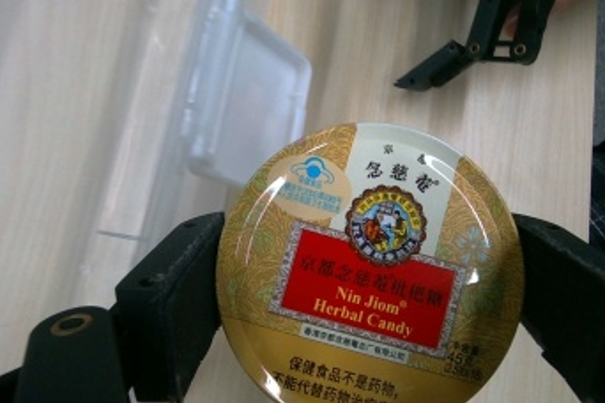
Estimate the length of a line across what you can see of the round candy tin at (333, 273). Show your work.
Physical span ≈ 6.5 cm
Edge pixels: (218, 273), (522, 273)
Span in pixels = 522 − 218 = 304 px
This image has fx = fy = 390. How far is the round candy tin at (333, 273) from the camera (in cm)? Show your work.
Distance from the camera = focal length × physical span / span in pixels = 390 × 6.5 / 304 = 8.3 cm
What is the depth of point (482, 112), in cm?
24.1
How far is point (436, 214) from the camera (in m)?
0.081
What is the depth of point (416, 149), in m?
0.081
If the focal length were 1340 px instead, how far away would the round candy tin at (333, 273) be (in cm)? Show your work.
Distance from the camera = focal length × physical span / span in pixels = 1340 × 6.5 / 304 = 28.7 cm
